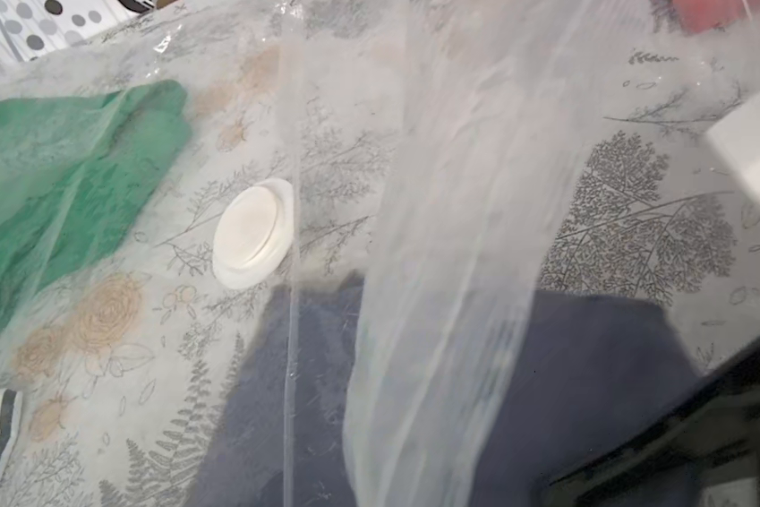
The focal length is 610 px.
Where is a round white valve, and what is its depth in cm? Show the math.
Position in the image: (255, 233)
Edges: (229, 288), (280, 178)
Apparent size = sqrt((280 - 229)**2 + (288 - 178)**2) = 121 px
Real size ~ 6.4 cm
Depth = focal length * real size / apparent size = 610 * 6.4 / 121 = 32.3 cm
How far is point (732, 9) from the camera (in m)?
0.306
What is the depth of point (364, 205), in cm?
31.4
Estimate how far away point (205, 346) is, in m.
0.297
